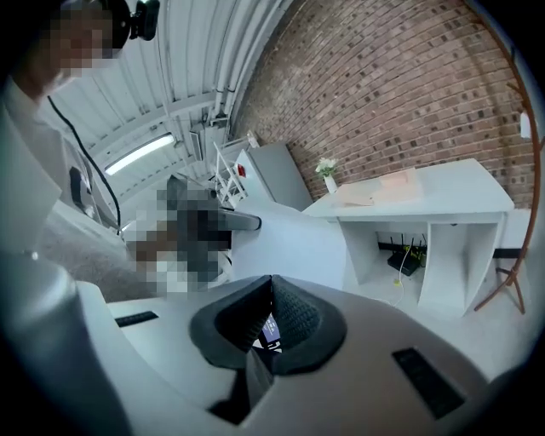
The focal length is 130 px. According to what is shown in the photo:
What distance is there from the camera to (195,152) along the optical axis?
2.74 meters

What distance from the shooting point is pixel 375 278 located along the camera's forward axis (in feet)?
2.82

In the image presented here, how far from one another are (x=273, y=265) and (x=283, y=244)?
39mm

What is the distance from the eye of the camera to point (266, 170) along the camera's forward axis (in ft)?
4.35

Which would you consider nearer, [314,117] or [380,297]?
[380,297]

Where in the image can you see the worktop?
(459, 188)

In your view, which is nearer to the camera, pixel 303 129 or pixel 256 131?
pixel 303 129

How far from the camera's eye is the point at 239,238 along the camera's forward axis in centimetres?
23.1

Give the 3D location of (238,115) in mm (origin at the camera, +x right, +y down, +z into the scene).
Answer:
(-629, -1855, 2000)

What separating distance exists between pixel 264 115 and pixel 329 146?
1076 millimetres

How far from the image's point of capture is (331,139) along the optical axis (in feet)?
3.38

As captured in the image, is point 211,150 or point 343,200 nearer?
point 343,200

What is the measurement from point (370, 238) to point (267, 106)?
191.6cm

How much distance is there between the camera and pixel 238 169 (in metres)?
1.45

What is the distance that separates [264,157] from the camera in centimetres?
132.7

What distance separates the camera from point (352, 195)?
0.70 meters

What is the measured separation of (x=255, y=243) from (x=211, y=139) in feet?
10.32

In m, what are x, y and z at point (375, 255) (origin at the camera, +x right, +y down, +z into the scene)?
(0.986, 0.386, 1.018)
